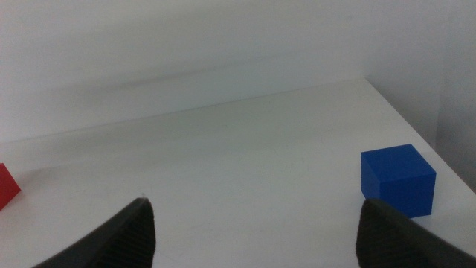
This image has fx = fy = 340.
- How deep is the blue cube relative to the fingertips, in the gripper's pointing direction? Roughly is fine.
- 160 mm
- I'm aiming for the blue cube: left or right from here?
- right
